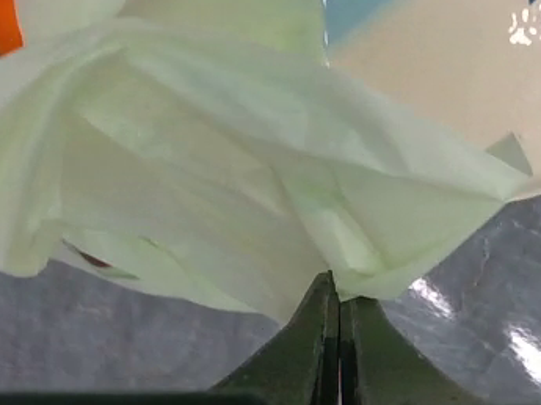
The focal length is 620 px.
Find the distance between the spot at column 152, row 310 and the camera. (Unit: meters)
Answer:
~0.421 m
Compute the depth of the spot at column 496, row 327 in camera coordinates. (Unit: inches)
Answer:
~14.2 in
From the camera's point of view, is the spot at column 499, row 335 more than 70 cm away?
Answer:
no
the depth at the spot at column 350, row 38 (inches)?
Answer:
~14.1 in
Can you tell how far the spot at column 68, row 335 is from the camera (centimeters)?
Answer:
~44.0 cm
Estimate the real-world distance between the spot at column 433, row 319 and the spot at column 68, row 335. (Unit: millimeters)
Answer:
~249 mm
